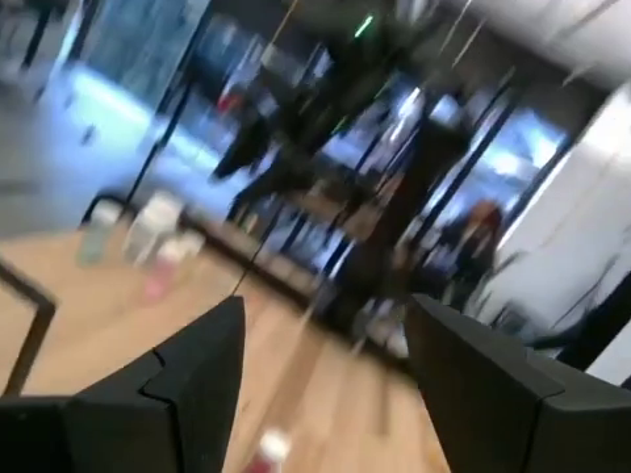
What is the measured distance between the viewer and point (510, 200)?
3.733 metres

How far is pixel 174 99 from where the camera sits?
3940 mm

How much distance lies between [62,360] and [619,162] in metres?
4.297

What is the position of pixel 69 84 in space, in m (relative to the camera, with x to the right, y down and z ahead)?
(-2.274, -1.401, 3.757)

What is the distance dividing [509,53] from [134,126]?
11.094 feet

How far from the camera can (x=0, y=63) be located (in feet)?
9.821

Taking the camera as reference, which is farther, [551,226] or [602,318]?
[551,226]

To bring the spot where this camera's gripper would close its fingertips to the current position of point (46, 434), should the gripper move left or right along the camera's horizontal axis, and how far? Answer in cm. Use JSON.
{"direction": "left", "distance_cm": 2.5}

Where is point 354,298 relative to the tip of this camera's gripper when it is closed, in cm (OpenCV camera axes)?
(6.7, 9.4, 67.7)

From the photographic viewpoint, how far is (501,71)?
365.9cm

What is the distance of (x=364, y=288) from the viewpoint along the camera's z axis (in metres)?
0.777

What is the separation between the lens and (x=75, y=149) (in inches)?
119.68

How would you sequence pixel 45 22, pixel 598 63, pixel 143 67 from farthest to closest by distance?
pixel 143 67
pixel 598 63
pixel 45 22

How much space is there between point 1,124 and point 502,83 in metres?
3.837

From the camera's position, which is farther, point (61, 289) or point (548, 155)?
point (548, 155)

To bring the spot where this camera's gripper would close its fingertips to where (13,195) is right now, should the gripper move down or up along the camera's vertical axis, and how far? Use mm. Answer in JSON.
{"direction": "up", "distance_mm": 238}

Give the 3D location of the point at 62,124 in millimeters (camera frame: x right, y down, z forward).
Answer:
(-2027, -900, 3257)

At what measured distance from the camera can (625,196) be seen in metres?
3.645

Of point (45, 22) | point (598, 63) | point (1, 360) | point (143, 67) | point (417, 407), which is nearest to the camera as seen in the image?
point (1, 360)

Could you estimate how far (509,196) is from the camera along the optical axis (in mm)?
3733

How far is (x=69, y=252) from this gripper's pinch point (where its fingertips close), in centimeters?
43.1

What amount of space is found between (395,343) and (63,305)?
61.6cm

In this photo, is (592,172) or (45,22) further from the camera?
(592,172)

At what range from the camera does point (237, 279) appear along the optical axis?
743 millimetres

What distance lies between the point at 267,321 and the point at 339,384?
14.7cm

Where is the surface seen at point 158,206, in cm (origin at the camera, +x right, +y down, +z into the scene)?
(-19.2, -3.6, 50.7)

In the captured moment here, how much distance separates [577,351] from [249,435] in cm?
57.6
